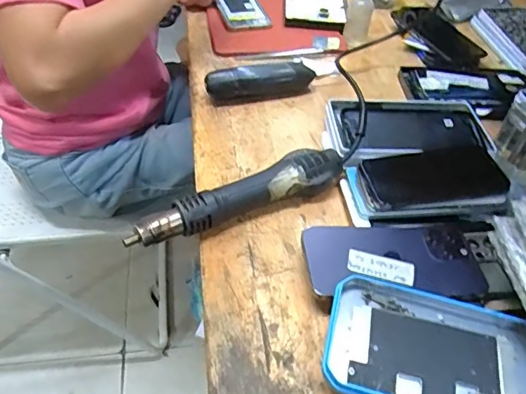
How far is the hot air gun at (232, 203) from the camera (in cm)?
48.3
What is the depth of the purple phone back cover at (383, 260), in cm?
43.9
